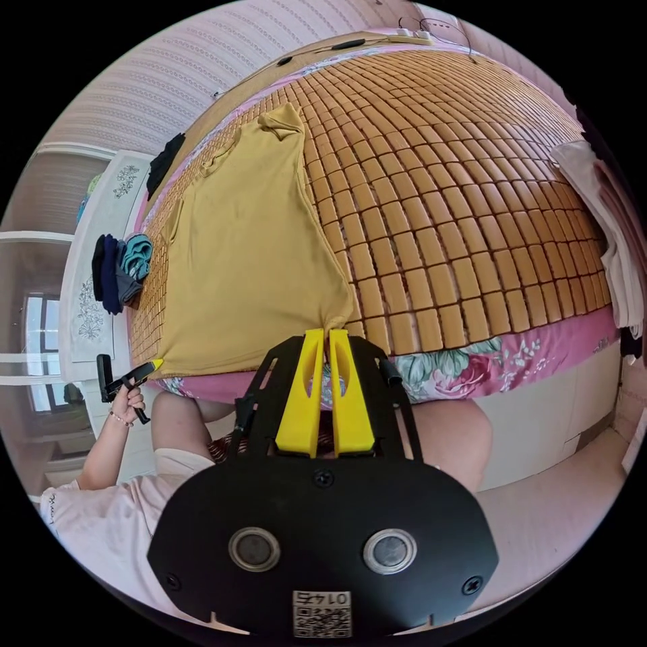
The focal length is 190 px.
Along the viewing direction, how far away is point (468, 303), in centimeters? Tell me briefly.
Estimated at 16.7 cm.

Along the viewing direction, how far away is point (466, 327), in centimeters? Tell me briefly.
Estimated at 16.9 cm.

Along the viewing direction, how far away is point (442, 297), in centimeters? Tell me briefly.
Estimated at 18.0 cm.

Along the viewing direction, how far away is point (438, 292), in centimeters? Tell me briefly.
Estimated at 18.1 cm.

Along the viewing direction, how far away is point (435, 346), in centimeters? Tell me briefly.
Estimated at 18.4 cm.

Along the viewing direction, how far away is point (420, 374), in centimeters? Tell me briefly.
Estimated at 19.8 cm.

